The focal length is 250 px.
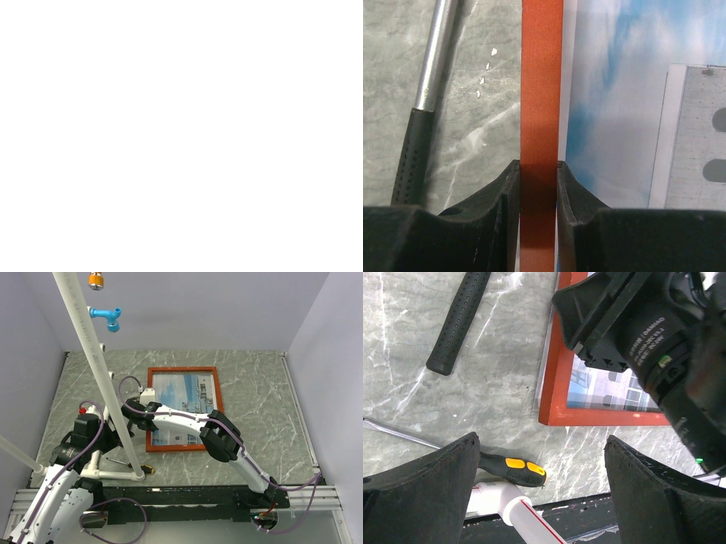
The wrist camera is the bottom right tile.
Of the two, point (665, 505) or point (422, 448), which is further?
point (422, 448)

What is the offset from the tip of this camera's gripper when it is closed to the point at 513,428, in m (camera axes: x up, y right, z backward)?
(-0.005, -0.035, -0.133)

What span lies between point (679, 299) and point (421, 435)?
0.233m

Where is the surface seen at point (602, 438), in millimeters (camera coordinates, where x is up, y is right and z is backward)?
(-47, 91, -374)

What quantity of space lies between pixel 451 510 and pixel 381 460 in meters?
0.151

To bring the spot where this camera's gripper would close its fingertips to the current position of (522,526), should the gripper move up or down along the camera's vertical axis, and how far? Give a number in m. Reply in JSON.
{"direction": "down", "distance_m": 0.092}

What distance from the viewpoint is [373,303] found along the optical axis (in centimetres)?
18.9

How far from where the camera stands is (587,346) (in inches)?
6.96

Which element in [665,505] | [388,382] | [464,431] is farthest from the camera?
[464,431]

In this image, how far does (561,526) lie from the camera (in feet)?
1.209

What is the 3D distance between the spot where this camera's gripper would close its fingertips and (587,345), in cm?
7.6

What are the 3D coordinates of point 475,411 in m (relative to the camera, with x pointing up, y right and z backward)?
(-0.003, -0.071, -0.253)

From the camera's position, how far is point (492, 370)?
0.253 meters

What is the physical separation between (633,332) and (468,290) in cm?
14.4

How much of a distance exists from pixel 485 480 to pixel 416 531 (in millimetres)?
203

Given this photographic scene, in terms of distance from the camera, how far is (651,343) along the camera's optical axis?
0.145 meters

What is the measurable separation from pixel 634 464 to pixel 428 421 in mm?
197

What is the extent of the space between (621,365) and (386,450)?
8.59 inches

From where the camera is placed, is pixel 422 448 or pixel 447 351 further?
pixel 422 448

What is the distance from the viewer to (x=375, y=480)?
0.254 ft

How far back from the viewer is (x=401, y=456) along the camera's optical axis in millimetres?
225

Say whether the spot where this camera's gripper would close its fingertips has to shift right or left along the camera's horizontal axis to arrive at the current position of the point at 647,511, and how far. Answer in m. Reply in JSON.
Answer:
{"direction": "right", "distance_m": 0.036}

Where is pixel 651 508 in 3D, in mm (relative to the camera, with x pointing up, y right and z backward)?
(-33, 35, -78)

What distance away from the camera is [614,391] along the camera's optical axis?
358 mm

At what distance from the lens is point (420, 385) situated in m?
0.220

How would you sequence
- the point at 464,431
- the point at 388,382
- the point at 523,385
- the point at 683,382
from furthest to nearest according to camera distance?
the point at 523,385 → the point at 464,431 → the point at 388,382 → the point at 683,382

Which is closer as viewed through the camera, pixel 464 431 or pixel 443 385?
pixel 443 385
